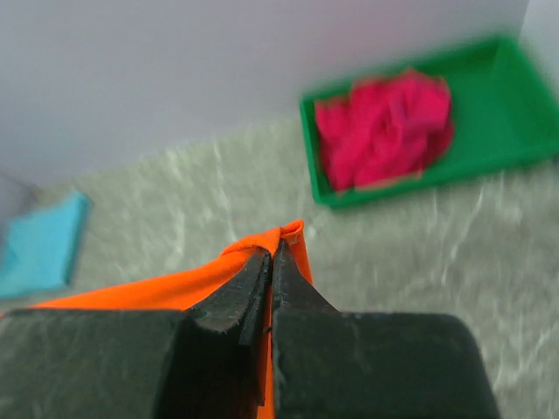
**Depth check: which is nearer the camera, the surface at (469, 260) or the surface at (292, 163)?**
the surface at (469, 260)

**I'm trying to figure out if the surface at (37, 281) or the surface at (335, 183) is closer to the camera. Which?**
the surface at (335, 183)

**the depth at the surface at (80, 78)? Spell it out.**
sixty-two centimetres

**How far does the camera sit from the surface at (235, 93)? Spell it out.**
sixty-seven centimetres

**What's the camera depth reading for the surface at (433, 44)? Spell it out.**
fifty-nine centimetres

